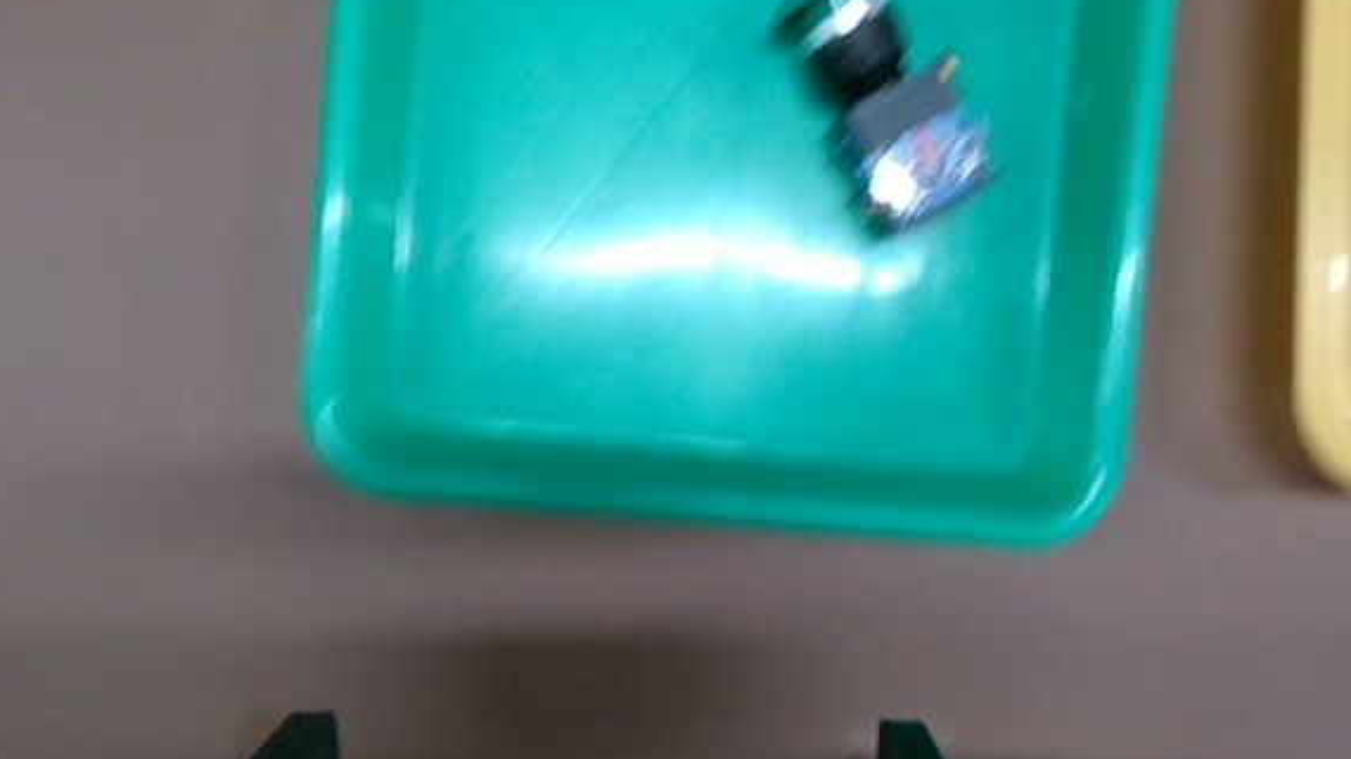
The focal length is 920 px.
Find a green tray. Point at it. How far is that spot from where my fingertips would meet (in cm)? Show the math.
Where the fingertips would meet: pixel (616, 743), depth ≈ 16.4 cm
Green tray: pixel (506, 383), depth ≈ 29.8 cm
Forward = object depth - fingertip depth = 29.8 - 16.4 = 13.4 cm
Right of the fingertips ≈ -4.5 cm
Down from the fingertips ≈ -6.8 cm
Straight-line distance = √(forward² + right² + down²) = √(13.4² + (-4.5)² + (-6.8)²) = 15.7 cm
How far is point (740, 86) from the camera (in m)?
0.298
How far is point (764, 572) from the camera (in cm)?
30.5
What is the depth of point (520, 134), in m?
0.295
